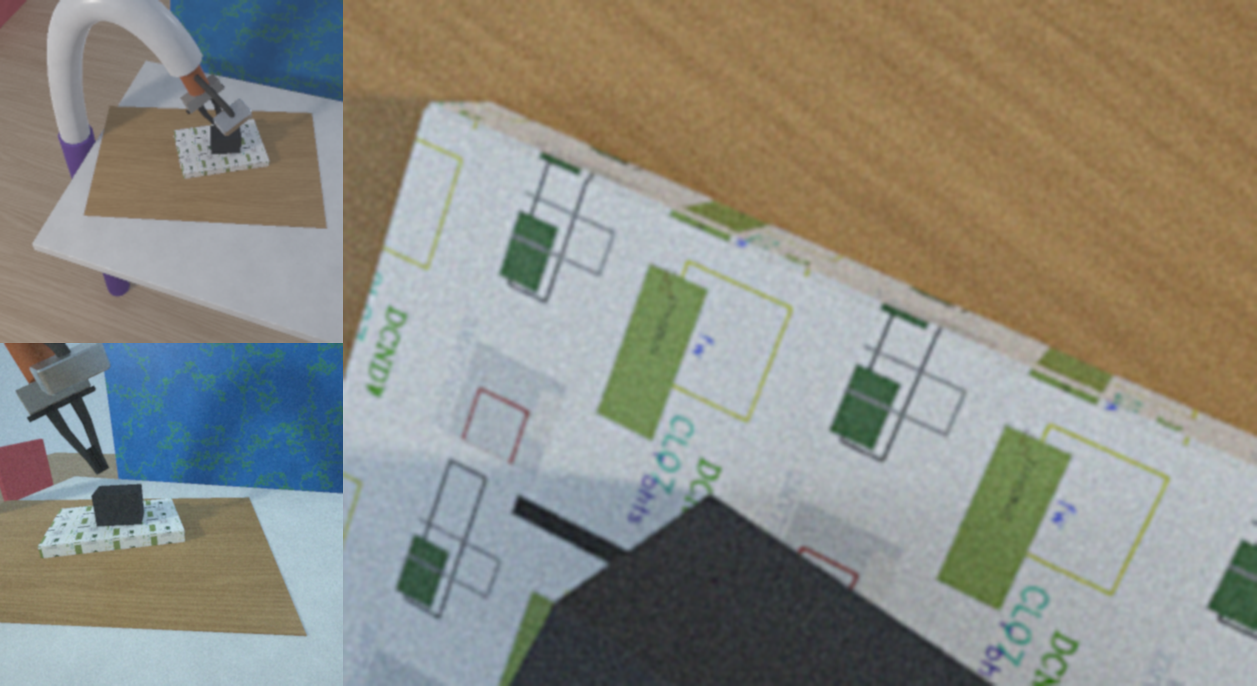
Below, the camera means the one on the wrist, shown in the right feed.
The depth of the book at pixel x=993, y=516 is 0.209 metres.
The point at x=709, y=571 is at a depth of 0.197 metres.
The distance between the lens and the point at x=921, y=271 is 0.226 metres.
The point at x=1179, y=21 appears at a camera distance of 0.212 metres.
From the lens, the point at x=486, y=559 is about 0.233 metres away.
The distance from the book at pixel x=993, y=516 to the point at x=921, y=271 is 0.039 metres.
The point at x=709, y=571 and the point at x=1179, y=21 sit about 0.096 metres from each other.
